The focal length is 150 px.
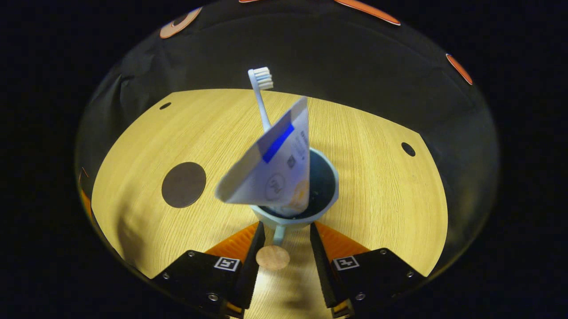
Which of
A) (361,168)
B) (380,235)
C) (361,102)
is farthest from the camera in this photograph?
(361,102)

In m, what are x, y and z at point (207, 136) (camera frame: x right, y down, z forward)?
(-0.153, -0.062, 0.250)

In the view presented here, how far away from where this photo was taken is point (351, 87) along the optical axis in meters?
0.304

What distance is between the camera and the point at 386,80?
23.1 cm

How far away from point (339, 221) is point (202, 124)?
342 millimetres

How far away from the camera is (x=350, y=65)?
239mm

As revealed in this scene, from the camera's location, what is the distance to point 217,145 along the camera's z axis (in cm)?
23.5

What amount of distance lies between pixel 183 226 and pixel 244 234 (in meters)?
0.113

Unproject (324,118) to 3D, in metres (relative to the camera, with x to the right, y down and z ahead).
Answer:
(0.099, -0.128, 0.327)

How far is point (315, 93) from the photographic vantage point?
36.5 centimetres

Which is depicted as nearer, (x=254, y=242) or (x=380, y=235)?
(x=254, y=242)

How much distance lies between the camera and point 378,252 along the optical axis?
0.201 ft

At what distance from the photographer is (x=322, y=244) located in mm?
94

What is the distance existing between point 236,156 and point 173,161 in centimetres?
13.3

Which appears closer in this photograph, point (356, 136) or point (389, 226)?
point (389, 226)

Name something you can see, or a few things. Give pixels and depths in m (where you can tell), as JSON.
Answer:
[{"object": "white toothpaste tube", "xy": [275, 173]}, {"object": "dark round coaster", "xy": [183, 184], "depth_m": 0.183}, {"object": "white toothbrush", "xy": [259, 88]}, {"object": "pale blue cup", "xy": [329, 204]}]

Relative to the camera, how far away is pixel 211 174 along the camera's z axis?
199 mm

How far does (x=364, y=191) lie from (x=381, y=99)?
1.029ft
